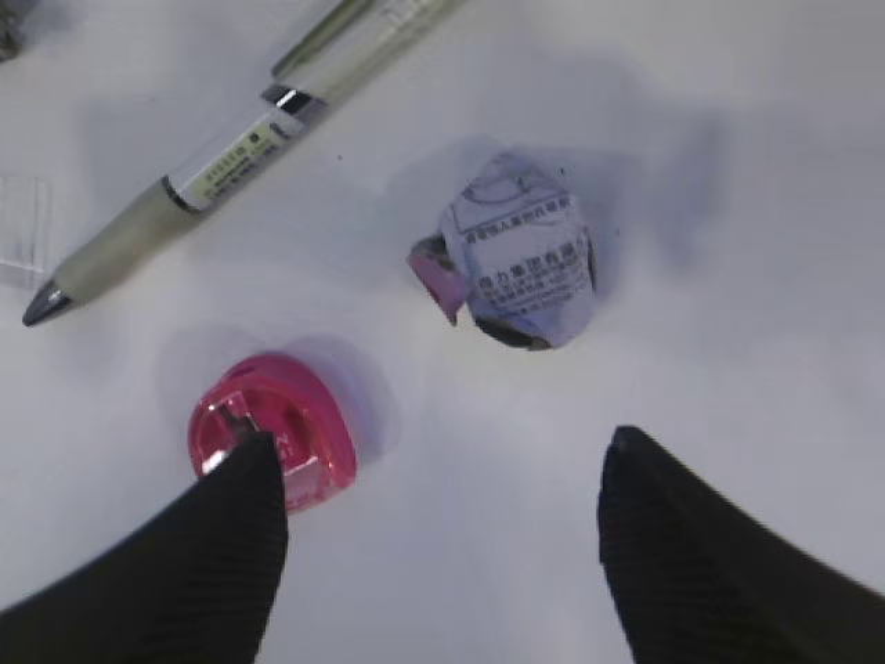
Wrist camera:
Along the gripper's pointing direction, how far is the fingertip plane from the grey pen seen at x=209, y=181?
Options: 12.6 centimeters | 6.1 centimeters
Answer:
6.1 centimeters
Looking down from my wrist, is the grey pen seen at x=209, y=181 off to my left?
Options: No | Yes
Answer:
Yes
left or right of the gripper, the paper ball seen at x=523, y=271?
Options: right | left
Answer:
right
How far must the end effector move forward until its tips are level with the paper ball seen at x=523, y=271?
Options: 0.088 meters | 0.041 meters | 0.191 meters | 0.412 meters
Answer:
0.041 meters
